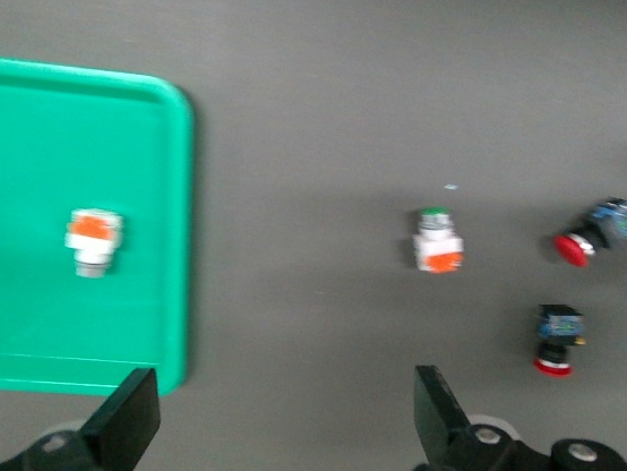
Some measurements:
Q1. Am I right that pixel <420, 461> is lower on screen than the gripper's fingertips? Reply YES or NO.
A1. YES

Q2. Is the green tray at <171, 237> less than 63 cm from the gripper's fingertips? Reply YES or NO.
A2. YES

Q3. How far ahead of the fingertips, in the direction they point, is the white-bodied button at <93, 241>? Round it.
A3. 26 cm

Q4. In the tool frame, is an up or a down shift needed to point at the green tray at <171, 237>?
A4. up

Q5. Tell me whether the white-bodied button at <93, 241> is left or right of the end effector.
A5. left

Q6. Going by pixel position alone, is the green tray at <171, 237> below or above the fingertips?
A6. above

